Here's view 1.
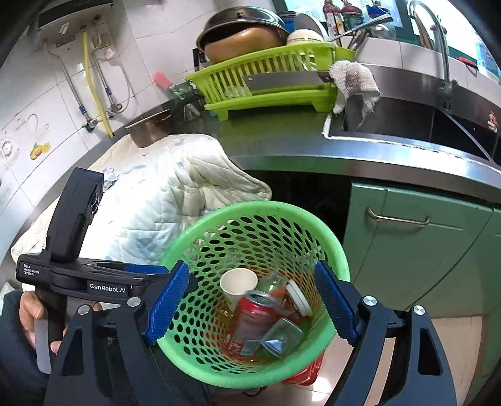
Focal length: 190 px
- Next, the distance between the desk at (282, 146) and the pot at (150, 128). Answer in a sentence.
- My estimate is 496 mm.
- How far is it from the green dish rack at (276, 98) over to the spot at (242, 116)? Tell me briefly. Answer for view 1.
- About 153 mm apart.
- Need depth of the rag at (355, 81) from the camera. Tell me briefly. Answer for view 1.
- Maybe 264 mm.
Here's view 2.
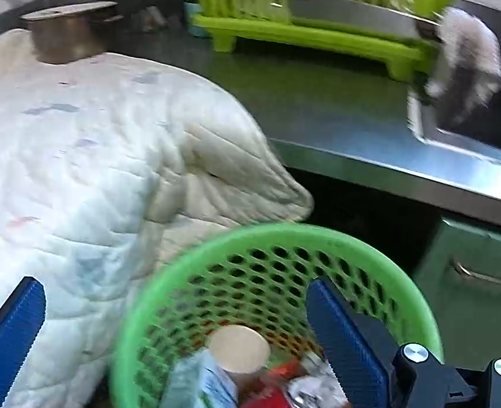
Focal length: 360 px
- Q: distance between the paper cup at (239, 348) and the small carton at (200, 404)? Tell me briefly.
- Around 130 mm.
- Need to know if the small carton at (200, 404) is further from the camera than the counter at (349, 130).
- No.
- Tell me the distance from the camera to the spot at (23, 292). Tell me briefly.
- Depth: 90 mm.
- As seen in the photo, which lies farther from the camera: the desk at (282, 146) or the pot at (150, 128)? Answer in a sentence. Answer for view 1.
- The farther one is the pot.
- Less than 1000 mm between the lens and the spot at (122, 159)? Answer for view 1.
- Yes.
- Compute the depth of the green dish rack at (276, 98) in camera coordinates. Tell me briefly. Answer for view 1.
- Depth: 407 mm.
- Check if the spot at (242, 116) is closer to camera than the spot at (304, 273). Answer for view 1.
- No.
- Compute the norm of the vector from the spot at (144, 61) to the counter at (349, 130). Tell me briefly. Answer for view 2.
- Best guess: 350 mm.
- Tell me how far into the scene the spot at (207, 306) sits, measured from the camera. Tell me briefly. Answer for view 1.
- 340 mm or so.
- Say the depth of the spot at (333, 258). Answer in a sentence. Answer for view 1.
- The depth is 214 mm.
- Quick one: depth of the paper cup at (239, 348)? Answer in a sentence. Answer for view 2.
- It's 395 mm away.
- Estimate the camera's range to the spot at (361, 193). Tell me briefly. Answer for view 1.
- Estimated at 273 mm.
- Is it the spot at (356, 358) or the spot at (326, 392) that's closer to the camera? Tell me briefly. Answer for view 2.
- Going with the spot at (356, 358).
